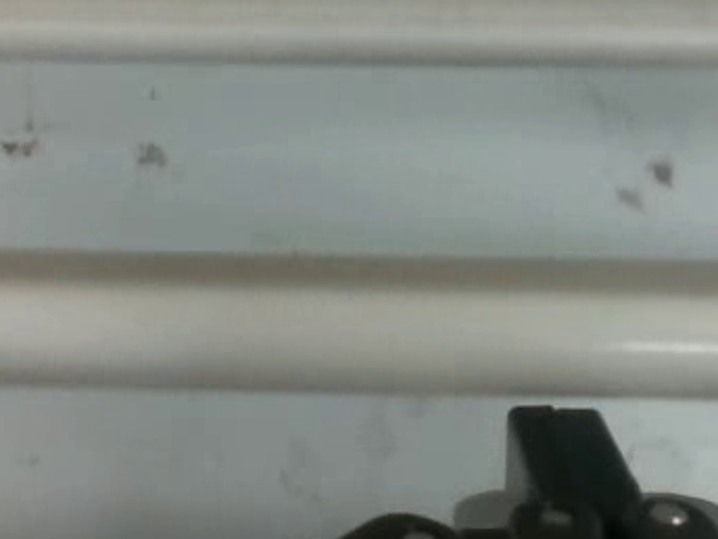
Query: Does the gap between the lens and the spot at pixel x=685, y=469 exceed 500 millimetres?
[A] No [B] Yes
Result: A
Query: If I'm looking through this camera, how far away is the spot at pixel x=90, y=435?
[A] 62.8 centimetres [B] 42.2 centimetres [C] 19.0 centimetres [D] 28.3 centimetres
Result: D
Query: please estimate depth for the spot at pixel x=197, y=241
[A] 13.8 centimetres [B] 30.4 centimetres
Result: B
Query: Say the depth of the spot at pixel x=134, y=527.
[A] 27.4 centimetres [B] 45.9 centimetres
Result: A
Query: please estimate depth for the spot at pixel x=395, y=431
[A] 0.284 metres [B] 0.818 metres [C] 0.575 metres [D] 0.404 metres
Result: A
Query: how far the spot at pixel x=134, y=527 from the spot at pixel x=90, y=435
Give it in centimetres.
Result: 2.4 centimetres.
